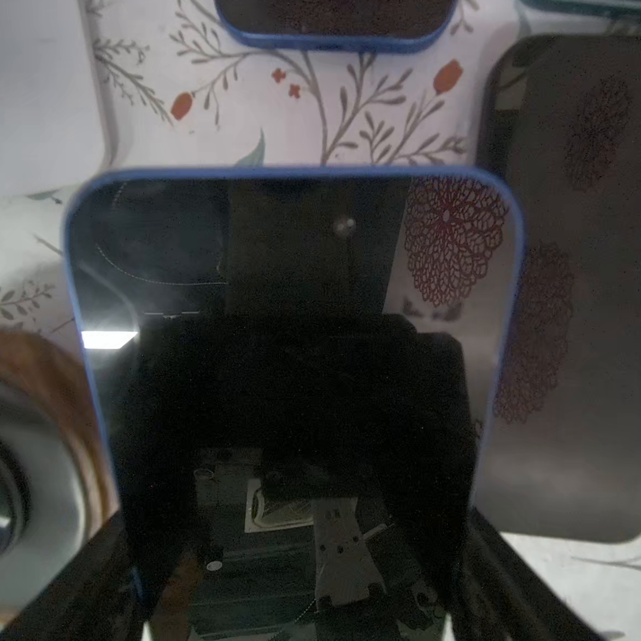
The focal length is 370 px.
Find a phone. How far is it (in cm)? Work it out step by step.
Position in the image: (617, 127)
Edges: (558, 536), (633, 37)
Size in pixels = √((633 − 558)² + (536 − 37)²) = 505 px
Actual size ≈ 14.7 cm
Depth = focal length × actual size / size in pixels = 370 × 14.7 / 505 = 10.8 cm
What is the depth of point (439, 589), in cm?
6.7
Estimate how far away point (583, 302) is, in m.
0.11
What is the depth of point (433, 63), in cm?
11.3
